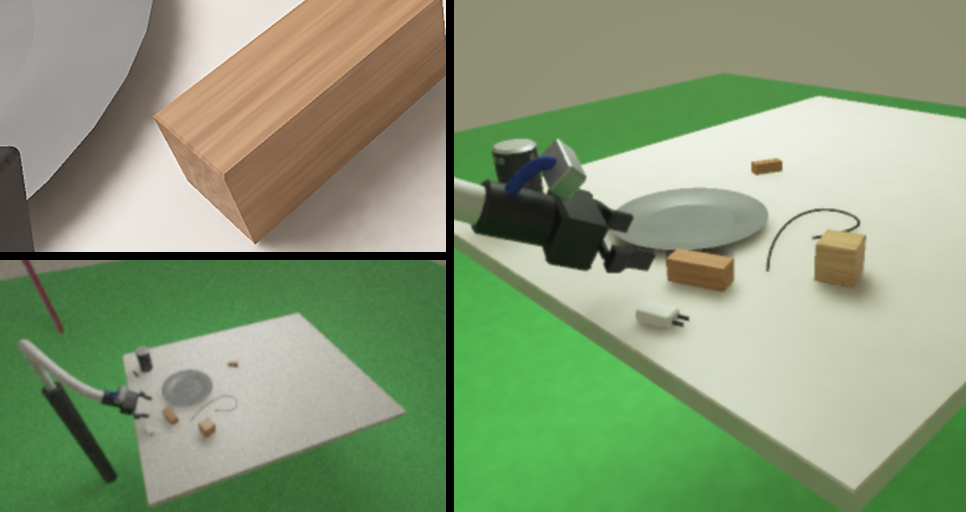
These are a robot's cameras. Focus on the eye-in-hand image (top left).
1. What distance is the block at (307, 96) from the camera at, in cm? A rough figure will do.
It's about 19 centimeters away.
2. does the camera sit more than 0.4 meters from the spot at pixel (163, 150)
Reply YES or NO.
NO
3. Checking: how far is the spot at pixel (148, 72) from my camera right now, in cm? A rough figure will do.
Approximately 26 centimeters.
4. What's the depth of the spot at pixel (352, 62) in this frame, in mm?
Roughly 194 millimeters.
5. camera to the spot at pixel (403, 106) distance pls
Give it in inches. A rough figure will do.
Approximately 9 inches.
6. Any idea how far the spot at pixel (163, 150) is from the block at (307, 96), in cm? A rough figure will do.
Looks like 6 centimeters.
